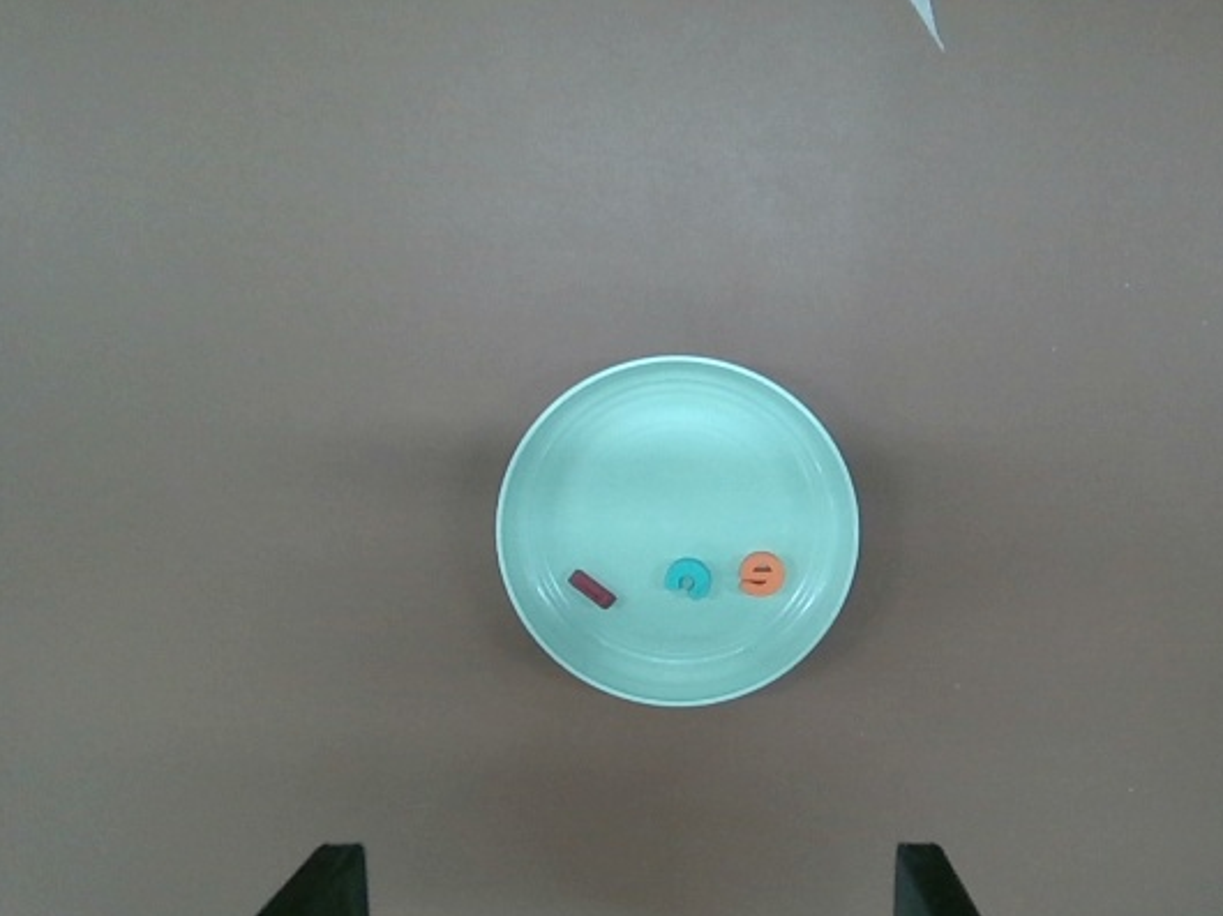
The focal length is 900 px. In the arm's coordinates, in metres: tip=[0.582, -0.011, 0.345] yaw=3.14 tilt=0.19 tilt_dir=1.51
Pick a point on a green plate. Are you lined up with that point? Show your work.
Green plate: pixel (670, 458)
Spot straight below the gripper: (678, 465)
Error right in the picture ≈ -0.005 m
Error up in the picture ≈ 0.004 m
Picture right, in the arm's axes = (cos(yaw), sin(yaw)) = (cos(3.14), sin(3.14)) = (-1.000, 0.002)
Picture up, in the arm's axes = (-sin(yaw), cos(yaw)) = (-0.002, -1.000)
Move = error right × picture right + error up × picture up = -0.005 × (-1.000, 0.002) + 0.004 × (-0.002, -1.000) = (0.005, -0.004) m
Target = tip + move = (0.582, -0.011) + (0.005, -0.004) = (0.587, -0.015) m
Distance to move = √(0.005² + (-0.004)²) = 0.006 m
Lined up (within 0.02 m)? 0.006 < 0.02, so yes
